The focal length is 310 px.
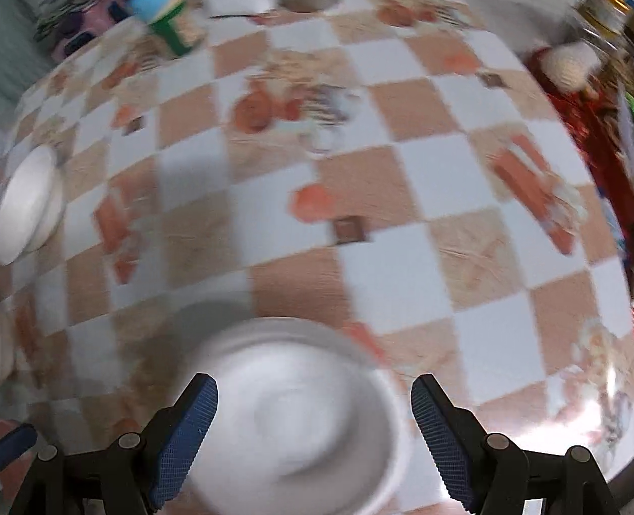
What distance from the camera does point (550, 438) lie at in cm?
18.6

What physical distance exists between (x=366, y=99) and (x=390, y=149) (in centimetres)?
6.1

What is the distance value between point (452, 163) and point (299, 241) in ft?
0.50

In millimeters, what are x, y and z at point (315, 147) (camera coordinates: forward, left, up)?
(261, 1, 95)

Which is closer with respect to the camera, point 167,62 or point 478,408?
point 478,408

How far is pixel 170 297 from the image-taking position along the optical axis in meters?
0.24

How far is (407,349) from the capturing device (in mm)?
222

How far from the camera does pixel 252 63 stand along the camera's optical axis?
0.29 metres

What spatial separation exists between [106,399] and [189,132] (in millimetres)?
266

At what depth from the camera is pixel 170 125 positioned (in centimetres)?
27.6

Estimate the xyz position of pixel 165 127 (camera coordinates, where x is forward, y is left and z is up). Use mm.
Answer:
(276, 154, 137)

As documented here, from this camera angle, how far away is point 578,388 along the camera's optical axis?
191mm

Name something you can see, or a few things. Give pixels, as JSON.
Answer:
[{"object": "bowls", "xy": [29, 208]}]

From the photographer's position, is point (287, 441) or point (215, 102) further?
point (215, 102)

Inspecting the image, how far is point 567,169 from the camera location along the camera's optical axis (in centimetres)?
24.0

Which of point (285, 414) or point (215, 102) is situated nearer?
point (285, 414)

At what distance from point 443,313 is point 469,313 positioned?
2.3cm

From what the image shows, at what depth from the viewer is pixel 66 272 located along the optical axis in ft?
0.80
